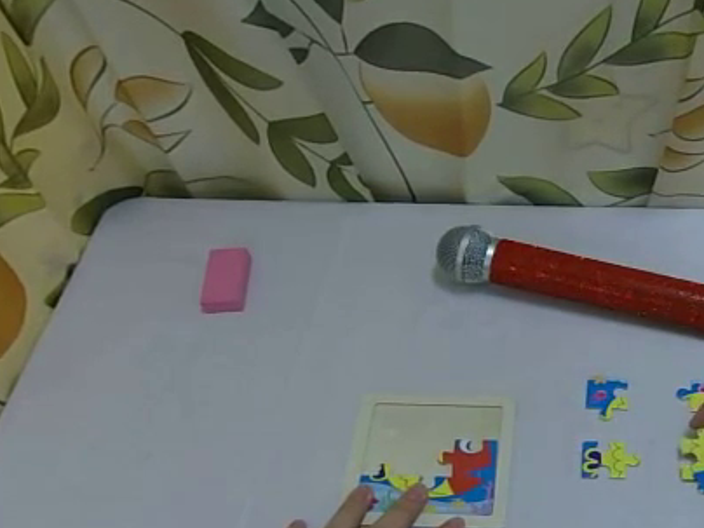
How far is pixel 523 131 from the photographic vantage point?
0.656 meters

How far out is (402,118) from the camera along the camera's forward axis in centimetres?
68.5

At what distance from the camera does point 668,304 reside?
1.909 ft

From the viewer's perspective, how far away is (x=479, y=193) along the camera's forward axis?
0.719 meters

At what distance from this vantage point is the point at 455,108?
0.643 metres

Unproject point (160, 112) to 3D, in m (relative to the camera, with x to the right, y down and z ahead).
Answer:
(-0.143, -0.130, 0.752)

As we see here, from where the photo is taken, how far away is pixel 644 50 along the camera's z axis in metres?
0.583

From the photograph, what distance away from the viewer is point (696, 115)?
60.2cm

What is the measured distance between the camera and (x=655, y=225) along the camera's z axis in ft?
2.201

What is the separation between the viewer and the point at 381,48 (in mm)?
641

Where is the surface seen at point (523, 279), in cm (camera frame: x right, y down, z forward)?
(12.9, 1.2, 63.3)
